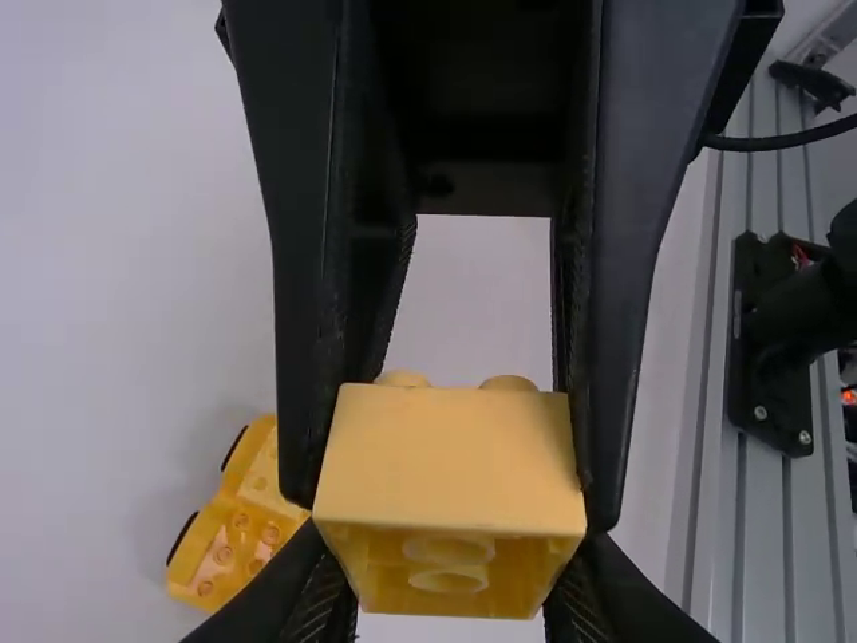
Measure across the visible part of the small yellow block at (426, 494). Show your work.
Real span ≈ 3.1 cm
Edges: (318, 492), (583, 499)
Span in the image = √((583 - 318)² + (499 - 492)²) = 265 px
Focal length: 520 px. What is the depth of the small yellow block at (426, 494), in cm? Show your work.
Depth = focal length · real span / span in the image = 520 · 3.1 / 265 = 6.1 cm
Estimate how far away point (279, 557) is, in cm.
6.6
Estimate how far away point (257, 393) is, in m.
0.306
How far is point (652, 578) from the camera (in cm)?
34.3
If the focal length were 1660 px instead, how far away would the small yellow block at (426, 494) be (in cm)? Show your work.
Depth = focal length · real span / span in the image = 1660 · 3.1 / 265 = 19.4 cm
